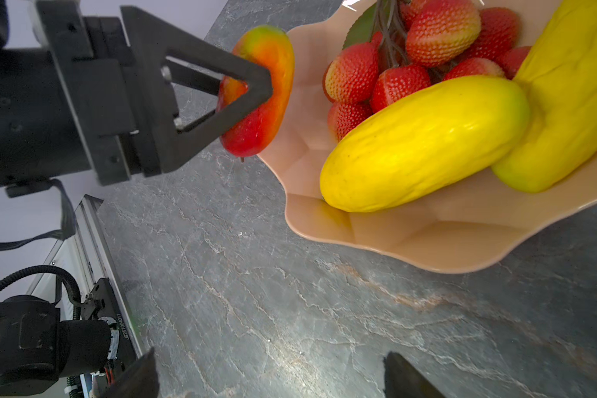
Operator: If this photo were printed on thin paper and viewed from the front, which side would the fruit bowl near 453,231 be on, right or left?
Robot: right
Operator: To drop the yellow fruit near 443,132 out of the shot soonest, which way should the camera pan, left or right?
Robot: left
